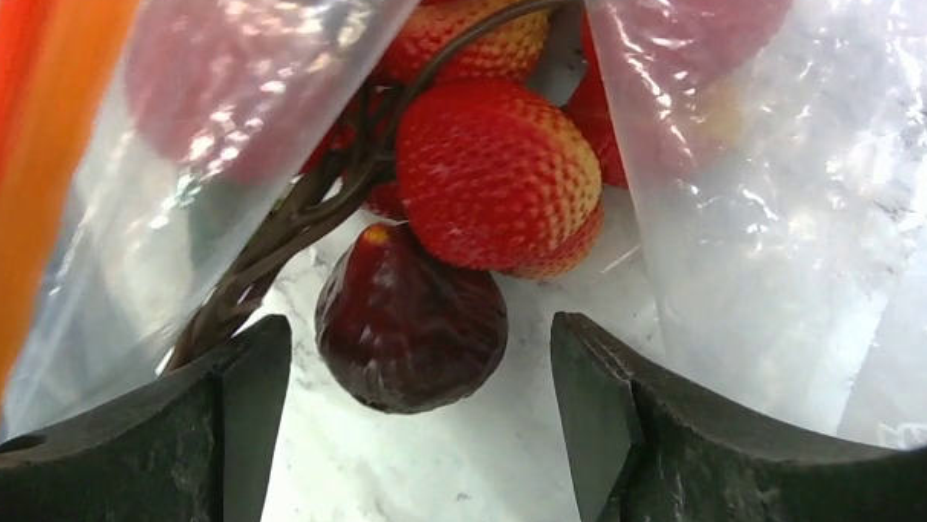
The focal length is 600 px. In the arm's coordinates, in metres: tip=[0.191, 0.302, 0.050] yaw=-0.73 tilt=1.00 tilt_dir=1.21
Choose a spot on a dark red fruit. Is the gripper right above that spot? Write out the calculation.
Dark red fruit: at (412, 329)
Going straight down, the gripper lands at: (420, 322)
Error right in the image ≈ 0.002 m
Error up in the image ≈ -0.001 m
Image right, in the arm's axes = (cos(yaw), sin(yaw)) = (cos(-0.73), sin(-0.73)) = (0.745, -0.667)
Image up, in the arm's axes = (-sin(yaw), cos(yaw)) = (0.667, 0.745)
Move = error right × image right + error up × image up = 0.002 × (0.745, -0.667) + (-0.001) × (0.667, 0.745) = (0.001, -0.002) m
Goal = tip + move = (0.191, 0.302) + (0.001, -0.002) = (0.192, 0.300) m
Distance to move = √(0.001² + (-0.002)²) = 0.002 m
Lined up (within 0.02 m)? 0.002 < 0.02, so yes
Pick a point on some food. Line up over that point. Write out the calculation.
Food: at (497, 173)
Going straight down, the gripper lands at: (420, 322)
Error right in the image ≈ 0.026 m
Error up in the image ≈ 0.034 m
Image right, in the arm's axes = (cos(yaw), sin(yaw)) = (cos(-0.73), sin(-0.73)) = (0.745, -0.667)
Image up, in the arm's axes = (-sin(yaw), cos(yaw)) = (0.667, 0.745)
Move = error right × image right + error up × image up = 0.026 × (0.745, -0.667) + 0.034 × (0.667, 0.745) = (0.042, 0.008) m
Goal = tip + move = (0.191, 0.302) + (0.042, 0.008) = (0.233, 0.310) m
Distance to move = √(0.042² + 0.008²) = 0.043 m
Lined up to begin with (within 0.02 m)? 0.043 ≥ 0.02, so no
